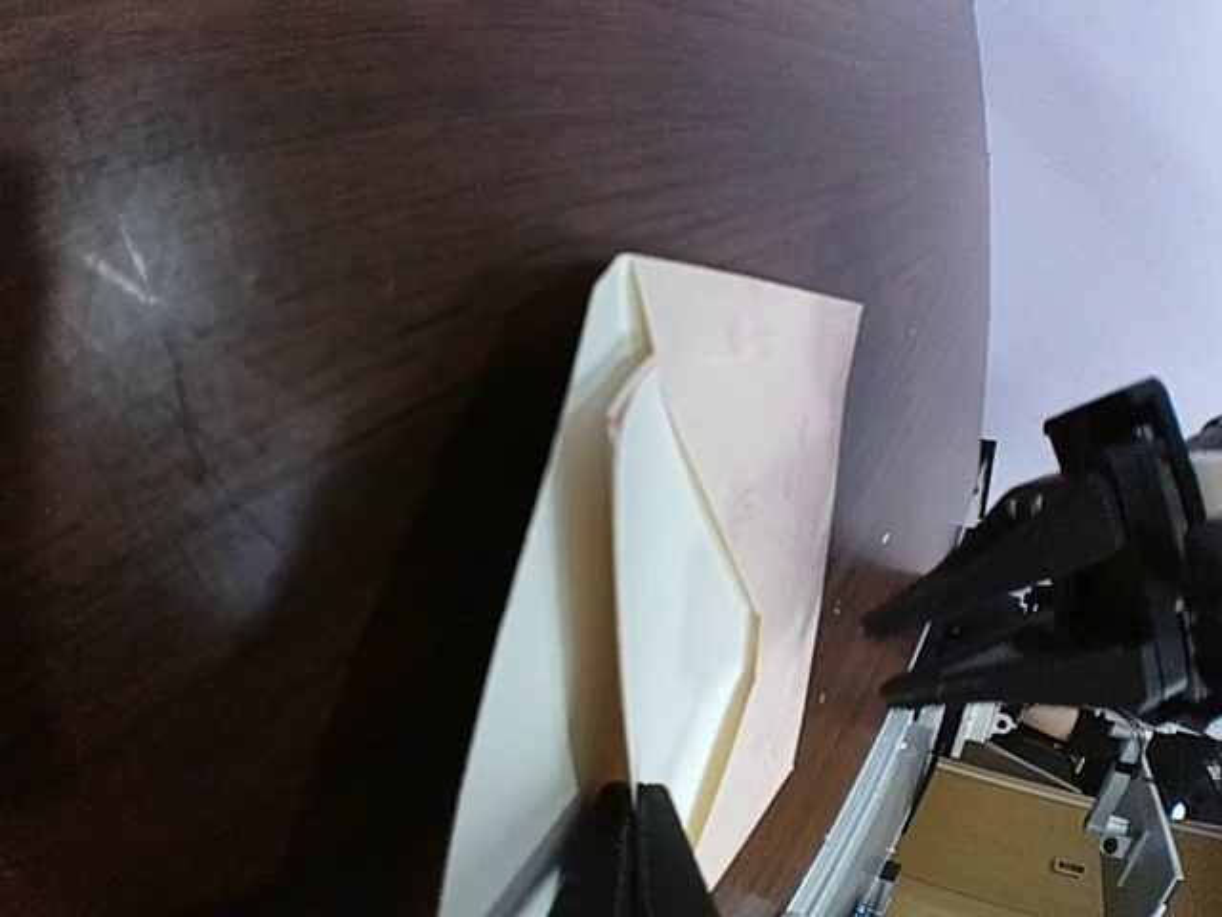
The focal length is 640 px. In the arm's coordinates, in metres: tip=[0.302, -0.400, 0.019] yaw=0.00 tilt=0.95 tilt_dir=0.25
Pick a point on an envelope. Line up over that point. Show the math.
Envelope: pixel (655, 650)
Spot straight below the gripper: (567, 777)
Gap right in the image ≈ 0.021 m
Gap up in the image ≈ 0.018 m
Image right, in the arm's axes = (cos(yaw), sin(yaw)) = (cos(0.00), sin(0.00)) = (1.000, 0.000)
Image up, in the arm's axes = (-sin(yaw), cos(yaw)) = (0.000, 1.000)
Move = gap right · image right + gap up · image up = 0.021 · (1.000, 0.000) + 0.018 · (0.000, 1.000) = (0.021, 0.018) m
New position = tip + move = (0.302, -0.400) + (0.021, 0.018) = (0.323, -0.382) m
Distance to move = √(0.021² + 0.018²) = 0.028 m
Lined up before the move (within 0.02 m)? 0.028 ≥ 0.02, so no
